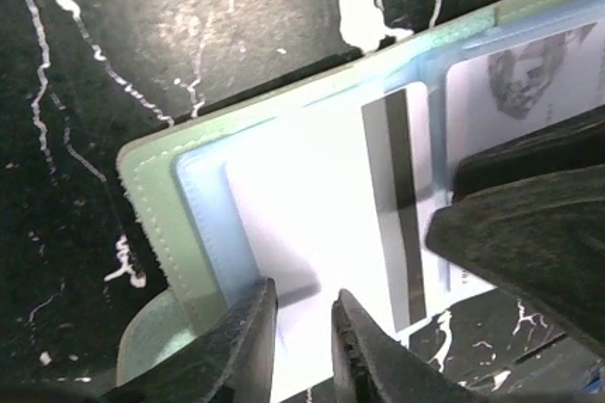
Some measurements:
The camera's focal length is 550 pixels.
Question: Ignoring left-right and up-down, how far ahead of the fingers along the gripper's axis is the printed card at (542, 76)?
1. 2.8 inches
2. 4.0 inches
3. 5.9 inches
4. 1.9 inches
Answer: 4

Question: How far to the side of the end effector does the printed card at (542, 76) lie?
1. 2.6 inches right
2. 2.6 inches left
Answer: 1

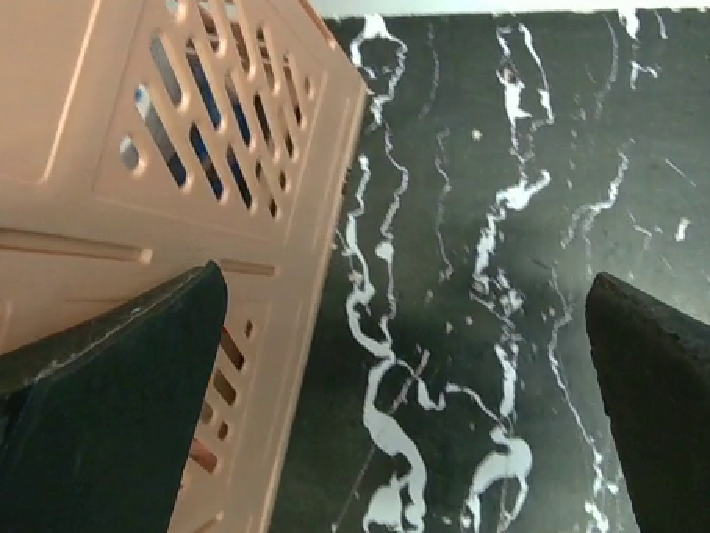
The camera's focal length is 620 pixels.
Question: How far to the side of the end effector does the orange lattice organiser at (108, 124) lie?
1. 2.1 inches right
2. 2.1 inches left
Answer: 2

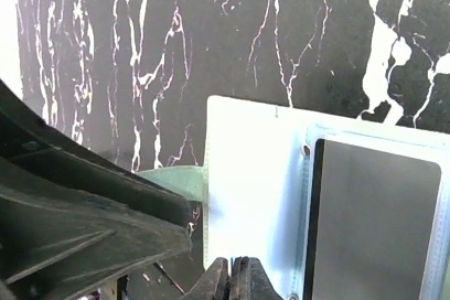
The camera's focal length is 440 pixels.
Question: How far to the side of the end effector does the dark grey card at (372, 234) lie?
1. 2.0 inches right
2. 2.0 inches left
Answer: 1

